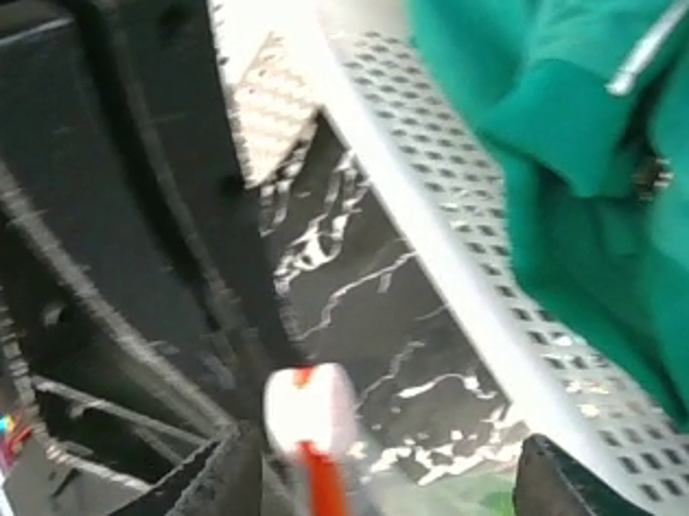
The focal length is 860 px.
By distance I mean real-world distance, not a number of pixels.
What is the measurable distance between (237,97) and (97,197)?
28.7 centimetres

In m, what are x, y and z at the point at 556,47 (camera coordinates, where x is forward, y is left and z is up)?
(0.245, -0.060, 0.059)

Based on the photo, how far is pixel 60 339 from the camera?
0.179m

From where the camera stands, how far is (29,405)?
0.185 metres

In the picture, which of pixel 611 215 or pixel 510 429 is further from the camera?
pixel 510 429

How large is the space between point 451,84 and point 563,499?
9.83 inches

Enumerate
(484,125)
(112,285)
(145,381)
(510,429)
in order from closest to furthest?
(112,285)
(145,381)
(484,125)
(510,429)

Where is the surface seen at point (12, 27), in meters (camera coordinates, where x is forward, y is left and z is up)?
(0.136, 0.050, 0.035)

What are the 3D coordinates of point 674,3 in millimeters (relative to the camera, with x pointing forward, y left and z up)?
(242, -93, 71)

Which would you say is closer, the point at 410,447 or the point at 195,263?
the point at 195,263

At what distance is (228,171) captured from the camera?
0.165 m

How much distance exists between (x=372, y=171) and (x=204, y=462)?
20.9cm

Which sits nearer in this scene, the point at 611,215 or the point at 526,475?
the point at 526,475

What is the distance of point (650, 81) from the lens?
0.847 ft

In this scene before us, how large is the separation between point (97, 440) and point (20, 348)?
31 mm

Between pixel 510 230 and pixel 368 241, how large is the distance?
0.176 m

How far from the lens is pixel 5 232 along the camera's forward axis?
158 mm

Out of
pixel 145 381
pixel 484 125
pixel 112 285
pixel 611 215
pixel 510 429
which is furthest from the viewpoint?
pixel 510 429

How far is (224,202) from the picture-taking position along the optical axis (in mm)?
164

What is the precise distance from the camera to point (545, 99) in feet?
0.802

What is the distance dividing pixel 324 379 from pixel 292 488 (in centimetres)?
2.2

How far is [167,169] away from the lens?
0.512 ft

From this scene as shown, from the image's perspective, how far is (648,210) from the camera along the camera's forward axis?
30.0cm
